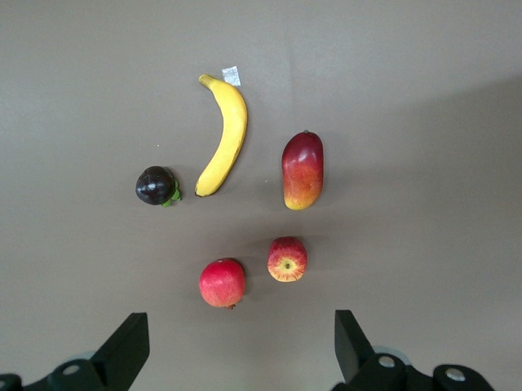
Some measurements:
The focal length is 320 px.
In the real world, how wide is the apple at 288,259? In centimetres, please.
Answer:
I'd estimate 6.1 centimetres.
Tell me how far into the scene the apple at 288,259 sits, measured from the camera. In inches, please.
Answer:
Around 19.4 inches.
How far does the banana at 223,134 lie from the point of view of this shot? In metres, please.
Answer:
It's 0.477 metres away.
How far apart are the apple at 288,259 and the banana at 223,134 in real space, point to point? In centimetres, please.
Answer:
About 21.5 centimetres, straight-line.
